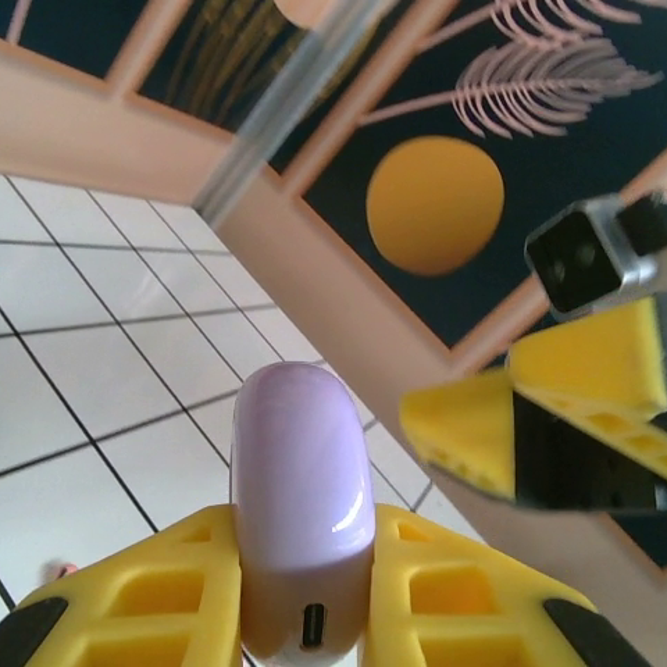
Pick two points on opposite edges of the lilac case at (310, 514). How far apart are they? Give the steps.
Real size ≈ 1.9 cm
Endpoints: (234, 514), (375, 514)
Apparent size = 375 − 234 = 141 px
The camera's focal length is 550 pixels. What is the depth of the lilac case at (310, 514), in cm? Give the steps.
Distance = focal length × real size / apparent size = 550 × 1.9 / 141 = 7.4 cm
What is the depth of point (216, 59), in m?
0.651
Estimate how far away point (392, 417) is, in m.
0.764
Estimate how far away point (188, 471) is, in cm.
41.1
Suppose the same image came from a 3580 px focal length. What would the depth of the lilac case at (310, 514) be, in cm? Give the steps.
Distance = focal length × real size / apparent size = 3580 × 1.9 / 141 = 48.2 cm
